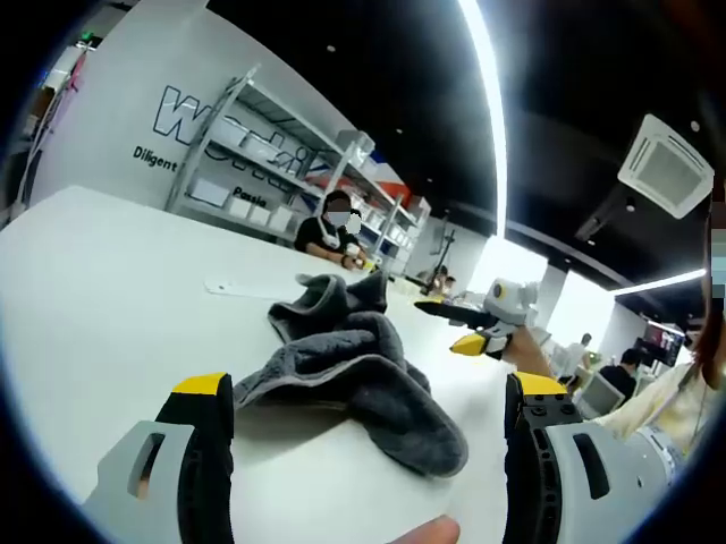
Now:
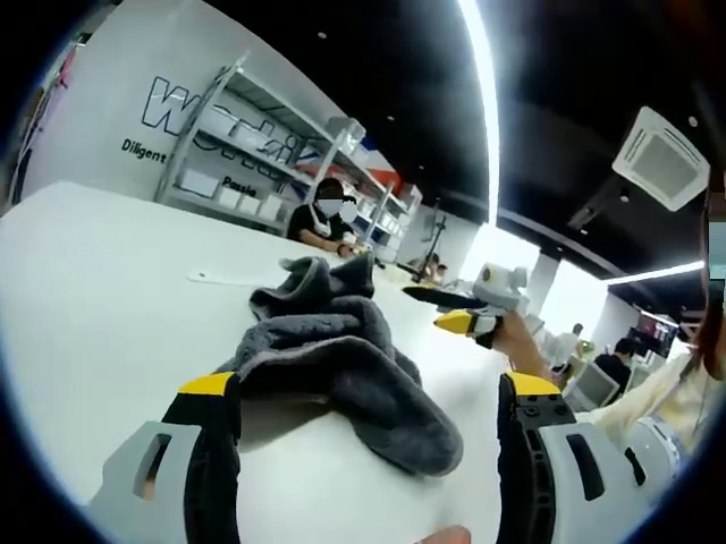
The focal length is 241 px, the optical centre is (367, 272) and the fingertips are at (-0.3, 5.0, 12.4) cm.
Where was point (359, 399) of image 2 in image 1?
[375, 407]
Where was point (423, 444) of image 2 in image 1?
[434, 449]
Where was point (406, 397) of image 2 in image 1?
[418, 405]
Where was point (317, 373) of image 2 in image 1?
[337, 386]
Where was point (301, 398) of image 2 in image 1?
[320, 404]
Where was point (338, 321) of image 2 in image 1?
[356, 337]
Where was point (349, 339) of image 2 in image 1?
[369, 357]
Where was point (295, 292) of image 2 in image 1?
[314, 308]
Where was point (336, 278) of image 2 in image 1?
[352, 295]
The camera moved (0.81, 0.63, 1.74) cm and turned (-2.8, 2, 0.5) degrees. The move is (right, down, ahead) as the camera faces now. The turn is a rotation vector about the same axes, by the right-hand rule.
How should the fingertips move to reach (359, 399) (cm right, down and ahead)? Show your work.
In image 1: (375, 407)
Lens distortion: too large to triangulate
Depth ≈ 18.7 cm
Right of the camera ≈ -0.7 cm
Down from the camera ≈ 11.0 cm
Offset = (right, down, depth) - fingertips = (-0.7, 11.0, 18.7) - (-0.3, 5.0, 12.4) = (-0.4, 6.0, 6.3) cm
Would the fingertips close on that exact spot? no
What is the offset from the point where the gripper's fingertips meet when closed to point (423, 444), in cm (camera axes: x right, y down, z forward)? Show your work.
In image 1: (434, 449)
Lens distortion: too large to triangulate
Depth ≈ 14.9 cm
Right of the camera ≈ 4.4 cm
Down from the camera ≈ 13.5 cm
Offset = (right, down, depth) - fingertips = (4.4, 13.5, 14.9) - (-0.3, 5.0, 12.4) = (4.7, 8.5, 2.5) cm
Would the fingertips close on that exact spot? no
